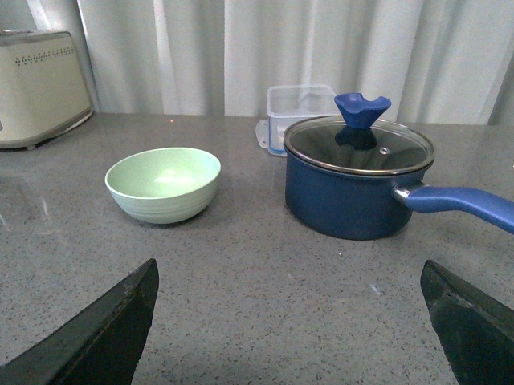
Operator: How far apart are the fingertips and the long handle near column 422, row 198 in mm? Reply in plain English.
Robot: Close to 238 mm.
Operator: So how far away from us is the green bowl near column 161, row 184 in this picture in mm? Reply in plain English.
Robot: 435 mm or so.
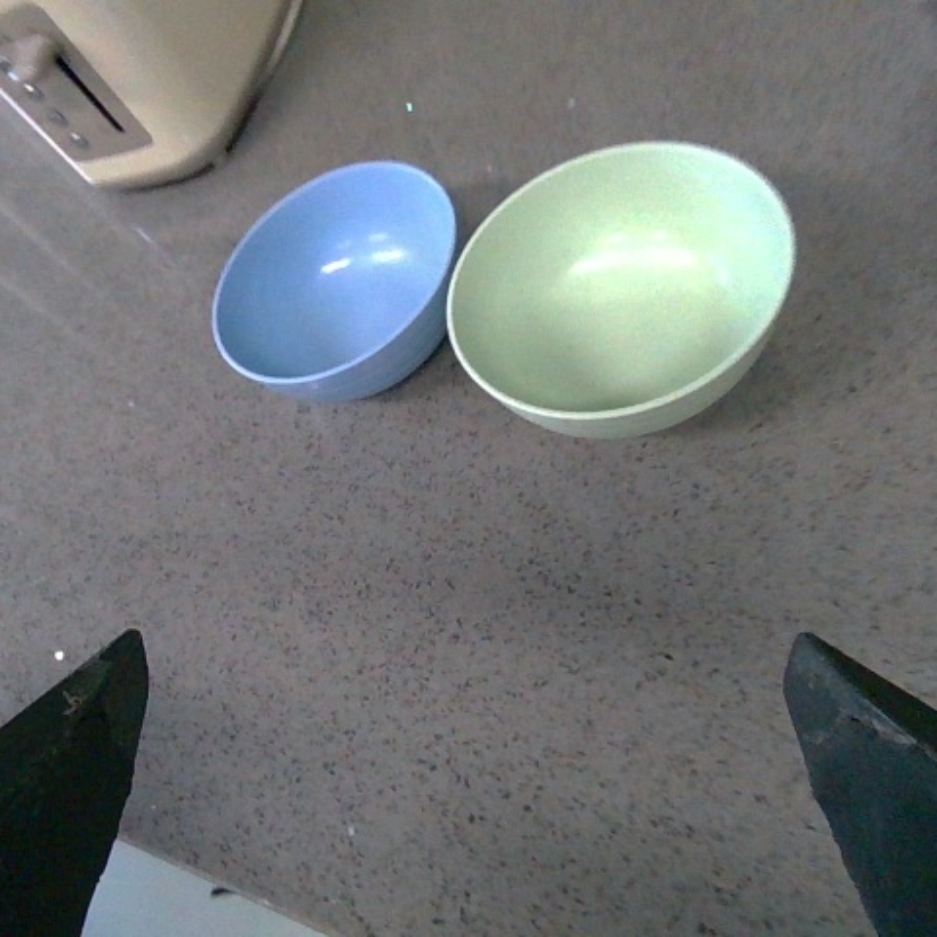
Operator: How far apart are the fingertips and the blue bowl near column 330, row 293 in mm? Reply in plain English.
Robot: Close to 358 mm.
Operator: So how far away from us is the green bowl near column 615, row 293 in this picture in mm? Reply in plain English.
Robot: 358 mm or so.
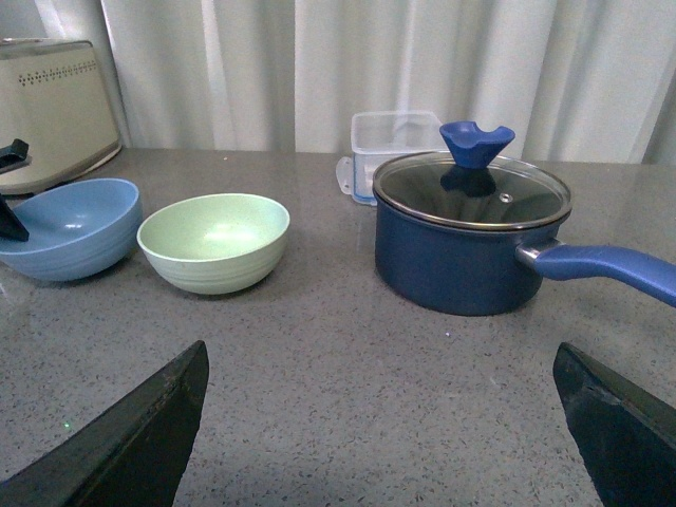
Operator: How far apart are the fingertips and the long handle near column 557, row 261 in mm? Reply in plain English.
Robot: Close to 236 mm.
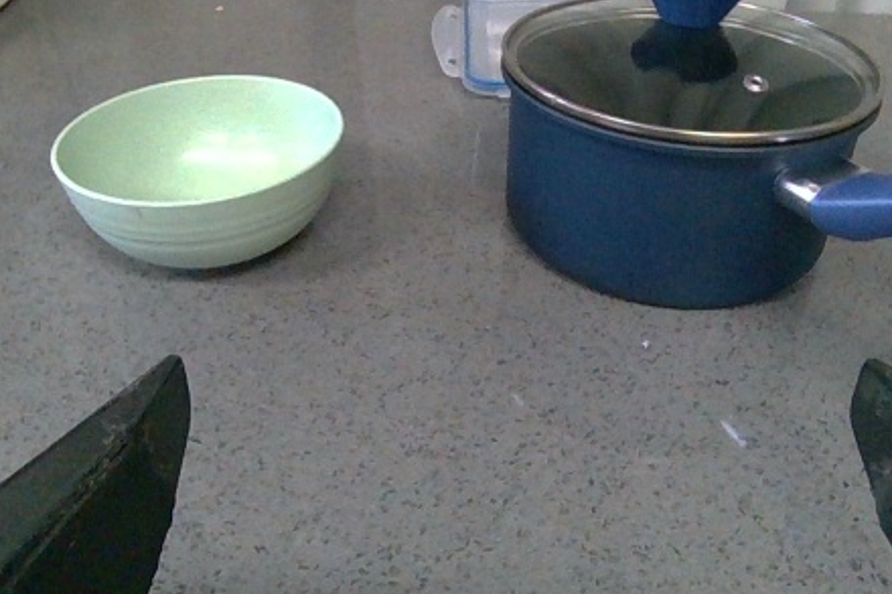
Operator: How far apart are the fingertips and the long handle near column 850, row 203 in mm? Reply in plain English.
Robot: Close to 238 mm.
